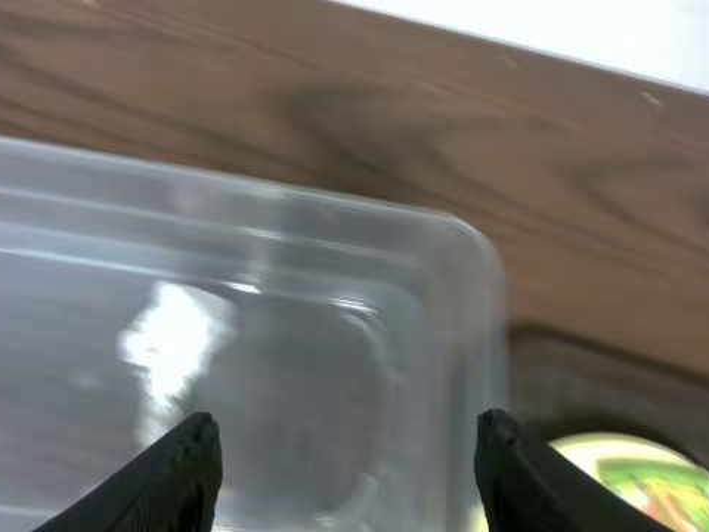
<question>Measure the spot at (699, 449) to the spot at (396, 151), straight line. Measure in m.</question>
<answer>Around 0.242 meters.</answer>
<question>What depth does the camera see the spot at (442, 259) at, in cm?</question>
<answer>Roughly 28.3 centimeters from the viewpoint.</answer>
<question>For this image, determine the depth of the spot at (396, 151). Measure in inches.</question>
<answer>It's about 12.0 inches away.</answer>
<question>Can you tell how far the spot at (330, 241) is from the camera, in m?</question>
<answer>Its depth is about 0.275 meters.</answer>
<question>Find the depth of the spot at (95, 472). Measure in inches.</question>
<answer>Looks like 8.4 inches.</answer>
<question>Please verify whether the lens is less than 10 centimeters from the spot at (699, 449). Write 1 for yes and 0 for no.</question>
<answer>0</answer>
